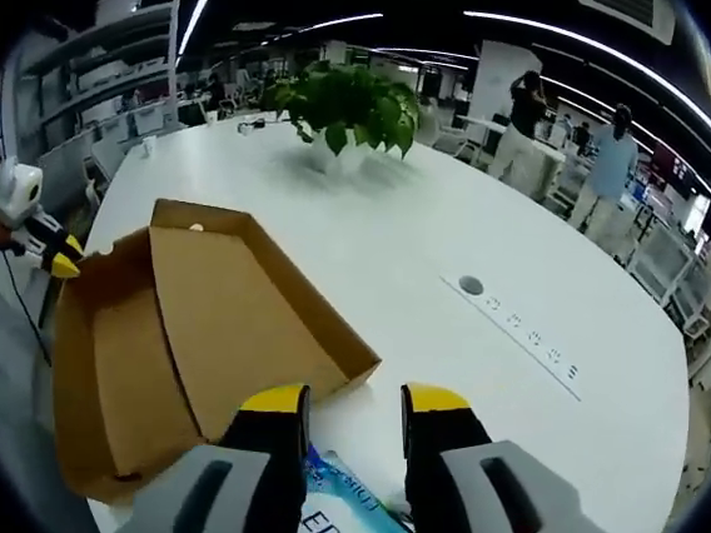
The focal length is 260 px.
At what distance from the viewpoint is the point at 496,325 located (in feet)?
1.042

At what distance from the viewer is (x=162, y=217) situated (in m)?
0.281

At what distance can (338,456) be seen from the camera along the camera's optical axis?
0.190 metres

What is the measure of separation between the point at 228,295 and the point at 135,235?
172mm

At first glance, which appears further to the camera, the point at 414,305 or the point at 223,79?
the point at 223,79

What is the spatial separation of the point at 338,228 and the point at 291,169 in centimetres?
30.7

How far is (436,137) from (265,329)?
9.122ft

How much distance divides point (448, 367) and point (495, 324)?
0.344 feet

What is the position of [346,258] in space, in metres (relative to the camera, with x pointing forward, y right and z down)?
(0.394, -0.014, -0.012)

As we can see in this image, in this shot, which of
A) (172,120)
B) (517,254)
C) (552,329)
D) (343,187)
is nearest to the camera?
(552,329)

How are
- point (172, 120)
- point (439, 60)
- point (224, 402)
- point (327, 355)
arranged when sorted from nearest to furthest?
point (224, 402), point (327, 355), point (172, 120), point (439, 60)

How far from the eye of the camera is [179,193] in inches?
20.85

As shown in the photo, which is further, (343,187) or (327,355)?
(343,187)

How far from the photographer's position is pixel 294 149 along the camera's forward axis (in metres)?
0.790

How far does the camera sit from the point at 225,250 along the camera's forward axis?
32.9cm

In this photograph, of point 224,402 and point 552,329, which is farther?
point 552,329

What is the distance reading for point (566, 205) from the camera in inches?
78.75

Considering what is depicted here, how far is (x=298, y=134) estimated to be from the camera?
2.264 ft

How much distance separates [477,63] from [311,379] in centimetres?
617.9

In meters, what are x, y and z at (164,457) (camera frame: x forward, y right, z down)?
(0.148, -0.180, 0.179)

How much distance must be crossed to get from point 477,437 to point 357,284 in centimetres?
29.5

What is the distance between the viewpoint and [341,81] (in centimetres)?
43.0

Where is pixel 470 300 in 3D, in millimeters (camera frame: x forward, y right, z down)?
(349, 163, 48)
